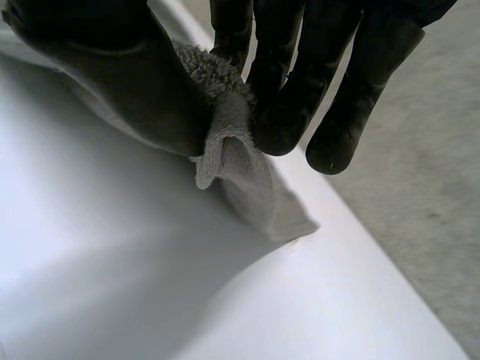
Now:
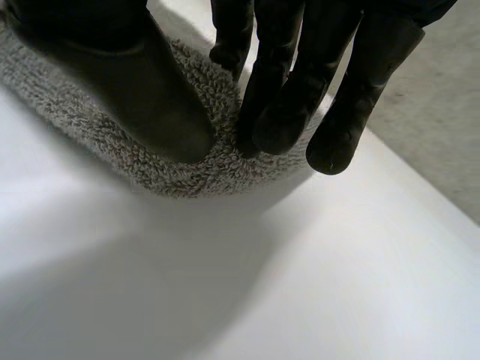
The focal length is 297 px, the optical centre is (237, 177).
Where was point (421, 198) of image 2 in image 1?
[341, 241]
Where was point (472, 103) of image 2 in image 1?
[403, 158]
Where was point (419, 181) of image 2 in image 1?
[350, 222]
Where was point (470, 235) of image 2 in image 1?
[381, 280]
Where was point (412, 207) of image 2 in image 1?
[324, 250]
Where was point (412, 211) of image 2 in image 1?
[321, 255]
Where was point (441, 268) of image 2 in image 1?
[325, 312]
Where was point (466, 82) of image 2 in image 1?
[399, 137]
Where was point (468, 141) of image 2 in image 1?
[397, 191]
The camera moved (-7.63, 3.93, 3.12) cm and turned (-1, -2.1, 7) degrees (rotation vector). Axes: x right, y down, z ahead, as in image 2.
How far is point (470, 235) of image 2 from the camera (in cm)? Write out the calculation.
Same point in image 1: (381, 280)
Lens distortion: small
With the camera's turn undone = (381, 280) rotated by (1, 2.1, -7) degrees = (405, 257)
Disparity in x = 405 − 470 = -65 px
Pixels from centre = 405 − 237 = 168 px
Depth = (focal length × move right − pixels from centre × move ahead) / disparity = (297 × (-7.63) − 168 × 3.12) / (-65) = (-2266.11 − 524.16) / (-65) = -2790.27 / (-65) = 42.9 cm
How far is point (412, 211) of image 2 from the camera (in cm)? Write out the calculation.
Same point in image 1: (321, 255)
Lens distortion: small
With the camera's turn undone = (321, 255) rotated by (1, 2.1, -7) degrees = (341, 239)
Disparity in x = 341 − 412 = -71 px
Pixels from centre = 341 − 237 = 104 px
Depth = (focal length × move right − pixels from centre × move ahead) / disparity = (297 × (-7.63) − 104 × 3.12) / (-71) = (-2266.11 − 324.48) / (-71) = -2590.59 / (-71) = 36.5 cm
